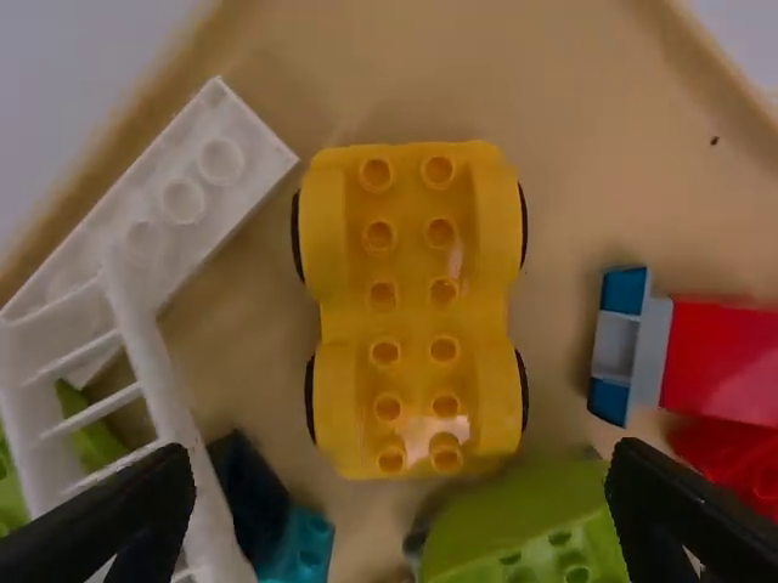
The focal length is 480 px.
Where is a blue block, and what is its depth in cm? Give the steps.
Position in the image: (623, 294)
Opposite edges: (620, 313), (626, 268)
Size in pixels = √((626 - 620)² + (313 - 268)²) = 45 px
Physical size ≈ 1.4 cm
Depth = focal length · physical size / size in pixels = 480 · 1.4 / 45 = 14.9 cm
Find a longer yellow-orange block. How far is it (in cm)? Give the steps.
Position in the image: (411, 230)
Opposite edges: (408, 145), (420, 475)
Size in pixels = √((420 - 408)² + (475 - 145)²) = 330 px
Physical size ≈ 8.9 cm
Depth = focal length · physical size / size in pixels = 480 · 8.9 / 330 = 12.9 cm
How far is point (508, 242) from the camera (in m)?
0.12
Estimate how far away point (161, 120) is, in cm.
14.2
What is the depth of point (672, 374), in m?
0.14
